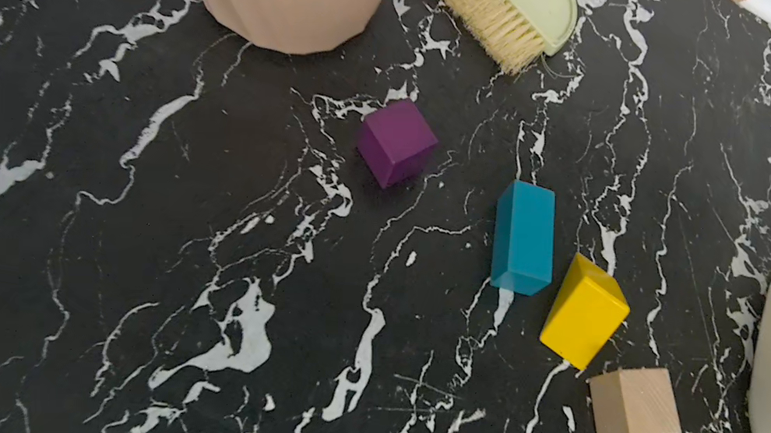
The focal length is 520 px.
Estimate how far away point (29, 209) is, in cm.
23.3
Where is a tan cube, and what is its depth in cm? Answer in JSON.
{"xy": [635, 413], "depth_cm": 24.6}
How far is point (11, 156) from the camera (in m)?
0.240
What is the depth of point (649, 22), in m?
0.413
